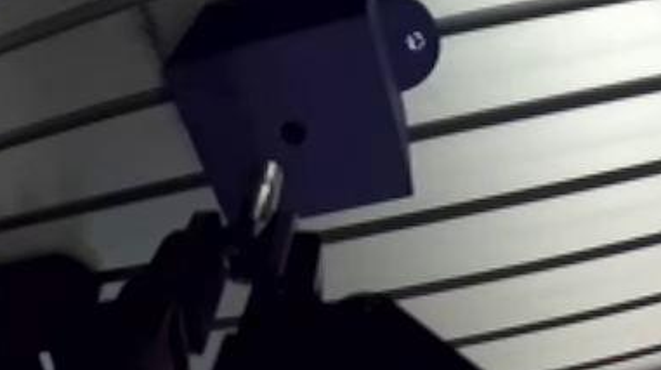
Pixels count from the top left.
**Estimate the distance that separates the spot at pixel (x=589, y=336) and the spot at pixel (x=533, y=261). Report lengths in meters. No need to be exact.**
About 0.08 meters

**distance from camera to the spot at pixel (x=228, y=310)? Report lengths in meters. No need to be exact.**
About 0.39 meters

**From the camera, how far is the spot at pixel (x=533, y=261)? Report lengths in meters. No need to be exact.**
About 0.37 meters

**The spot at pixel (x=382, y=172) or the spot at pixel (x=11, y=190): which one is nearer the camera?**
The spot at pixel (x=382, y=172)

**How far does the camera sit from the spot at pixel (x=13, y=176)? Report lengths in meters. No need to be exact.**
About 0.34 meters

**How much distance separates the camera from the spot at pixel (x=424, y=235)? Report lengths in meters. No need to be exact.**
About 0.35 meters

**How far apart, point to point, are the spot at pixel (x=13, y=176) and the spot at pixel (x=228, y=310)? Report lengths in meters. No need to be exact.**
About 0.15 meters

**please estimate depth for the spot at pixel (x=589, y=336)
Report lengths in meters. No need to be exact.**
About 0.39 meters

